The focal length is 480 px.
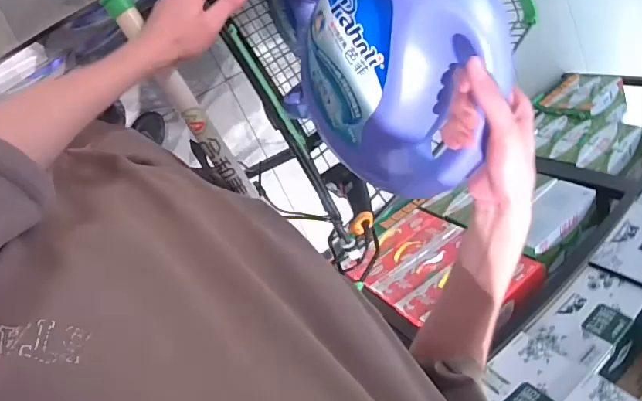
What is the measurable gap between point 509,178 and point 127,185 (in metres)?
0.312

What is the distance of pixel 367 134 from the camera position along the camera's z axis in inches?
17.36

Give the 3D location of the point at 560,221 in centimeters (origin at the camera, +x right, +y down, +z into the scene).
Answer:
(68.6, 6.4, 122.8)

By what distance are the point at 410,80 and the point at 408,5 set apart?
0.065 m

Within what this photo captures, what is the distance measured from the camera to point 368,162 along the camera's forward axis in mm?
453

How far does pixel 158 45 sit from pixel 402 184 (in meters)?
0.265

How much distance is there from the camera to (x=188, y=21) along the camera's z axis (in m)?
0.433

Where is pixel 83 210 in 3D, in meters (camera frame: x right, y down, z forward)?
(-0.174, 0.009, 0.322)

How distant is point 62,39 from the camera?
795 millimetres

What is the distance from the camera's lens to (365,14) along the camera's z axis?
1.271 ft

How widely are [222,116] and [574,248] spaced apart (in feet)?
3.764

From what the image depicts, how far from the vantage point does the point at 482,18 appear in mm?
328

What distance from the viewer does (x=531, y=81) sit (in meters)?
1.854

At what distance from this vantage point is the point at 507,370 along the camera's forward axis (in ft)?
3.014

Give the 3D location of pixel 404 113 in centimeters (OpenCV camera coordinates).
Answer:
(7.5, -7.4, 40.9)

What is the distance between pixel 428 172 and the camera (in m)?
0.409
